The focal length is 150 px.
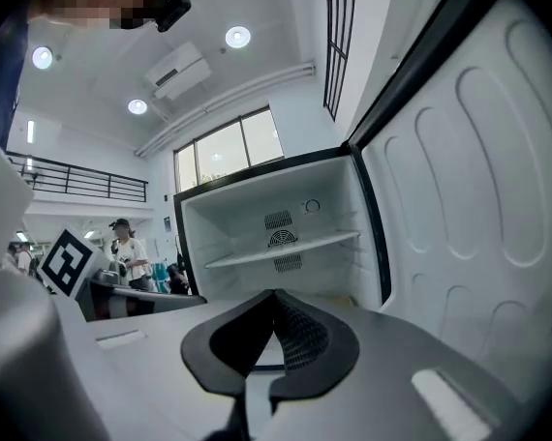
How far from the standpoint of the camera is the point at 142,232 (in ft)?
13.122

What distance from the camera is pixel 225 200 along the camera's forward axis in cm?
34.3

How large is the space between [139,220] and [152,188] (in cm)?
117.0

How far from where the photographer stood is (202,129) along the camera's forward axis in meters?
3.737

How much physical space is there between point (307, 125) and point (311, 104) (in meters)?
0.599

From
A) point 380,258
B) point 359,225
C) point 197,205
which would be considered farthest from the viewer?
point 197,205

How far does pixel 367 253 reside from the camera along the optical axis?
26.2cm

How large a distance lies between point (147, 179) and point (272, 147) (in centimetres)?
449.3

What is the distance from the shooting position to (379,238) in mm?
208

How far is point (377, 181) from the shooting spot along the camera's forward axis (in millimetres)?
184

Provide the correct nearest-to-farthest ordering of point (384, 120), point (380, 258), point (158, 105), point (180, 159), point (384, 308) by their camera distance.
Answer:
point (384, 120)
point (384, 308)
point (380, 258)
point (158, 105)
point (180, 159)

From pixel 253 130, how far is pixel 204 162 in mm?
1669

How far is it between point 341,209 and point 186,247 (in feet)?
1.231

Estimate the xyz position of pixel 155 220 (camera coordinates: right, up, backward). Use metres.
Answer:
(-3.861, -0.014, -3.927)

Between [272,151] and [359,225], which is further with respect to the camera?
[272,151]

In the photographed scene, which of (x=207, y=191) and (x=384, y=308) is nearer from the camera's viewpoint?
(x=384, y=308)

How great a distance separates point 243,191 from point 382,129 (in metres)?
0.271

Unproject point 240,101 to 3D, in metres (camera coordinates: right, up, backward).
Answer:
(-0.934, 3.208, -3.246)

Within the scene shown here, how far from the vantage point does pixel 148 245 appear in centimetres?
368.7

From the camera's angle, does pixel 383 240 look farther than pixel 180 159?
No

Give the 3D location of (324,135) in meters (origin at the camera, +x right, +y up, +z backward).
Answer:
(1.060, 1.832, -2.850)

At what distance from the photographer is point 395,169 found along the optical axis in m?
0.154

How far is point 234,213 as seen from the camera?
1.566ft
